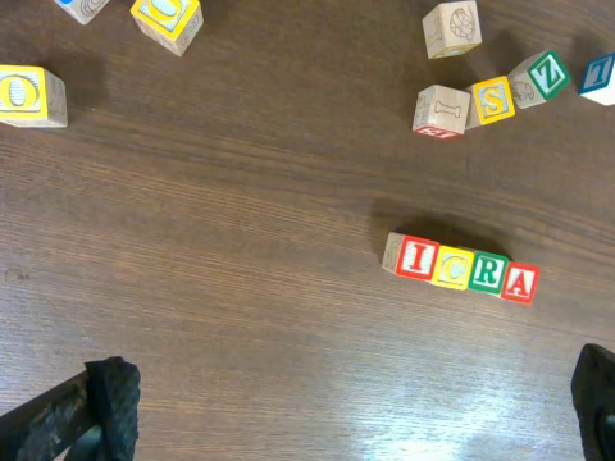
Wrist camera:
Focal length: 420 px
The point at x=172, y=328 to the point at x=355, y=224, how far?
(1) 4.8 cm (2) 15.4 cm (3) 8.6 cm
(2) 15.4 cm
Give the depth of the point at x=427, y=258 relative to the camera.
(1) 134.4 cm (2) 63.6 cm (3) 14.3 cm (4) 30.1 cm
(4) 30.1 cm
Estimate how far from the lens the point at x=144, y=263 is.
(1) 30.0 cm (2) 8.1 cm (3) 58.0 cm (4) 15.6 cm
(1) 30.0 cm
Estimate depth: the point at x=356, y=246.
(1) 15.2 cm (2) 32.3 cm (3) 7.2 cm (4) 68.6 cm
(2) 32.3 cm
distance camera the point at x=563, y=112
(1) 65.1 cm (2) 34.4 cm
(2) 34.4 cm
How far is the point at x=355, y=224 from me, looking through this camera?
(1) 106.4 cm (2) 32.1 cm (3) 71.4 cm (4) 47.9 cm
(2) 32.1 cm
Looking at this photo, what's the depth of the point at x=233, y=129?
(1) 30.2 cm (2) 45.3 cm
(1) 30.2 cm
